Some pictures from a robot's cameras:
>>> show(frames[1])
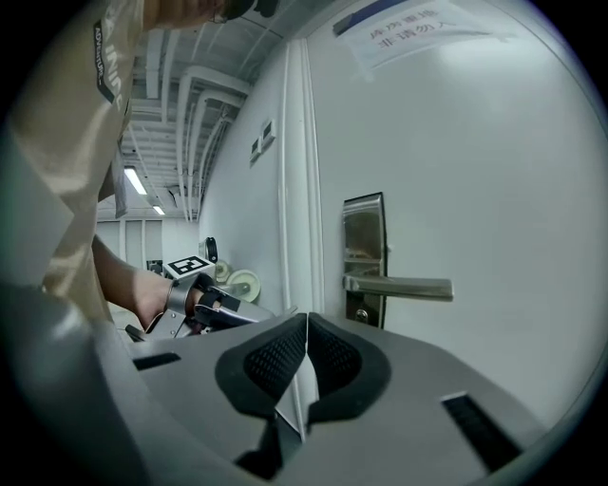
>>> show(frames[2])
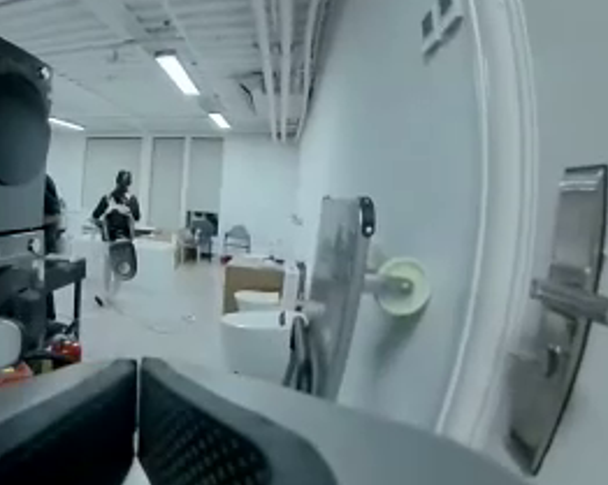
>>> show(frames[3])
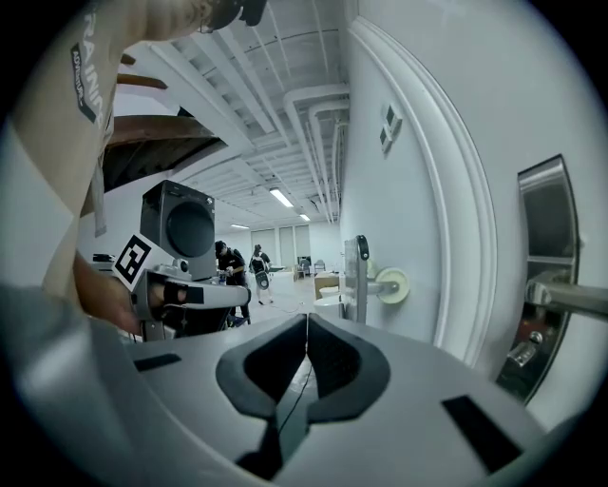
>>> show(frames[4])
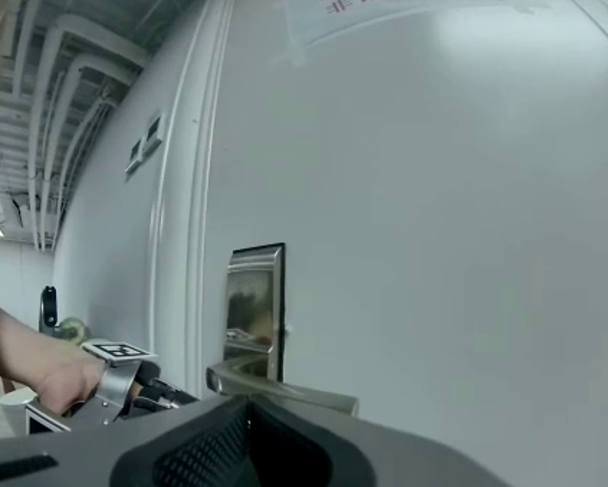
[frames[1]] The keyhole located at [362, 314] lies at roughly 8 in from the camera.
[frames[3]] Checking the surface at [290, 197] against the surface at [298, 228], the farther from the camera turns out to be the surface at [298, 228].
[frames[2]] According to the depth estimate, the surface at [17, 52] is 38 in from the camera.
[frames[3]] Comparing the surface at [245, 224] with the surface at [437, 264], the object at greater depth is the surface at [245, 224].
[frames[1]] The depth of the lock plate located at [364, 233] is 8 in.
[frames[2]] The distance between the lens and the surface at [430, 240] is 33 in.
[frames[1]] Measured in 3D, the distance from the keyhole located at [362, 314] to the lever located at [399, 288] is 5 in.
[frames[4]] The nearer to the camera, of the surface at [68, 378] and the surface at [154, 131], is the surface at [68, 378].
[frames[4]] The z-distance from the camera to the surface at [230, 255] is 10 in.
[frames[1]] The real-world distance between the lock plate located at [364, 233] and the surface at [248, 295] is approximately 17 in.
